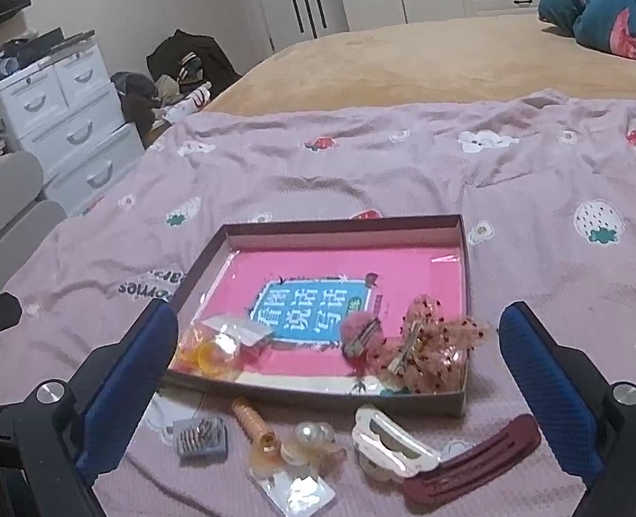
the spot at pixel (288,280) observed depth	48.1 cm.
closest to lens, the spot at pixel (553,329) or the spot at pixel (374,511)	The spot at pixel (374,511).
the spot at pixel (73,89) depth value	134.2 cm.
